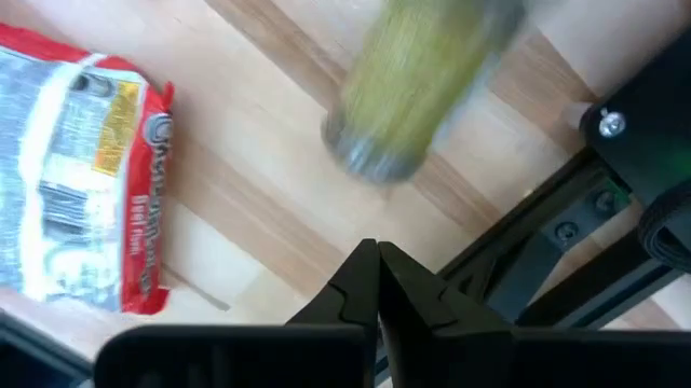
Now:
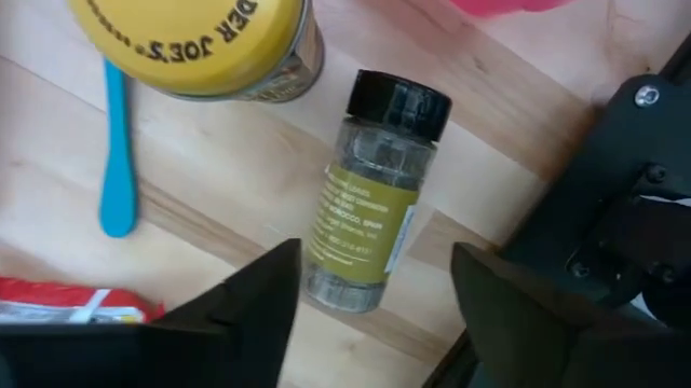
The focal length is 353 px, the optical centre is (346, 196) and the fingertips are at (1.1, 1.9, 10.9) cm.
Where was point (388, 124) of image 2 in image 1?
out of view
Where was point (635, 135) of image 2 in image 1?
out of view
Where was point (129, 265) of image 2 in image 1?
[134, 28]
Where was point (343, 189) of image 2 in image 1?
out of view
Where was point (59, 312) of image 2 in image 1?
[39, 63]
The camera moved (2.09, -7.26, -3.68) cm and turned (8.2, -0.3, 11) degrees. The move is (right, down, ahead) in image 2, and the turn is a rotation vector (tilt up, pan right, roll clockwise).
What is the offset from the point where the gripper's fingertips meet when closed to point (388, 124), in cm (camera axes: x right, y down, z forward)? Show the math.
In image 1: out of view, so can't triangulate
Depth ≈ 12.2 cm
Right of the camera = (x − centre x) × depth / focal length = (388 − 346) × 12.2 / 353 = 1.5 cm
Down from the camera = (y − centre y) × depth / focal length = (124 − 196) × 12.2 / 353 = -2.5 cm
Offset = (right, down, depth) − fingertips = (1.5, -2.5, 12.2) − (1.1, 1.9, 10.9) = (0.4, -4.4, 1.3) cm
Would closing now pinch that exact spot? no
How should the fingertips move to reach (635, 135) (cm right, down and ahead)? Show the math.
In image 1: out of view, so can't triangulate
Depth ≈ 16.2 cm
Right of the camera = (x − centre x) × depth / focal length = (635 − 346) × 16.2 / 353 = 13.3 cm
Down from the camera = (y − centre y) × depth / focal length = (135 − 196) × 16.2 / 353 = -2.8 cm
Offset = (right, down, depth) − fingertips = (13.3, -2.8, 16.2) − (1.1, 1.9, 10.9) = (12.2, -4.7, 5.3) cm
Would closing now pinch that exact spot? no
